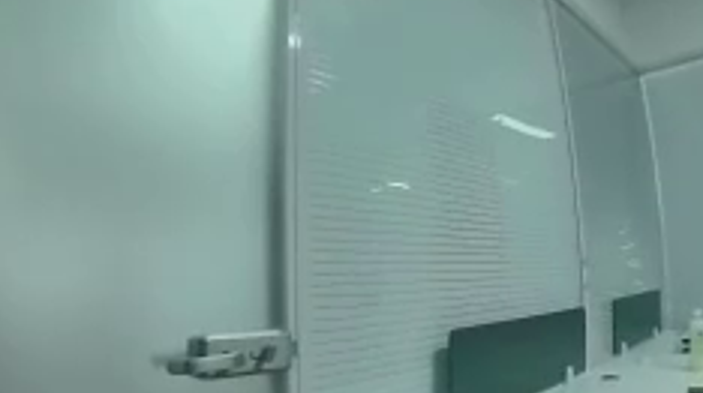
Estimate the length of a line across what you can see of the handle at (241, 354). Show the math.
Physical size ≈ 22.9 cm
Opposite edges: (154, 361), (292, 351)
Size in the image = √((292 − 154)² + (361 − 351)²) = 138 px
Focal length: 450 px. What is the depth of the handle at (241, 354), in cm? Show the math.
Distance from the camera = focal length × physical size / size in the image = 450 × 22.9 / 138 = 74.7 cm
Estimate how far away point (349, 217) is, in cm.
91.8
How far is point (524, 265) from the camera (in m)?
1.323
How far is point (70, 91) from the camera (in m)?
0.598
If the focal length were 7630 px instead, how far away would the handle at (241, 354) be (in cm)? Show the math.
Distance from the camera = focal length × physical size / size in the image = 7630 × 22.9 / 138 = 1266.1 cm
